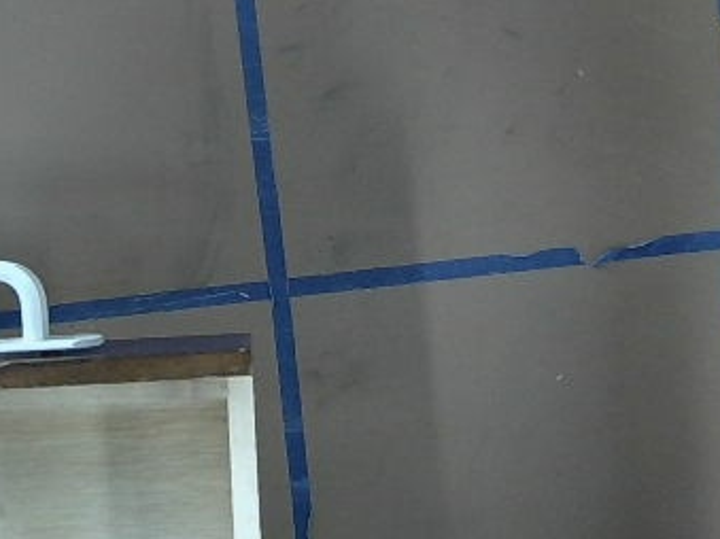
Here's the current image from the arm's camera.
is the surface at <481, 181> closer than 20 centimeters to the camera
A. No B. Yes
A
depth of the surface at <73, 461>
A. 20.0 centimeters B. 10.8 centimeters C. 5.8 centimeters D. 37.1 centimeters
D
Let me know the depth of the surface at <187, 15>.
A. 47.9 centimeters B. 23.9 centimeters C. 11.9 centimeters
A
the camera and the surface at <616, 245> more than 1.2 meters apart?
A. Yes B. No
B
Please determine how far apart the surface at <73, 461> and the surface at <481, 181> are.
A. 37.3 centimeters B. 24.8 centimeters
B
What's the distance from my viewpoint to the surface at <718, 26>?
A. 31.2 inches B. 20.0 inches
B
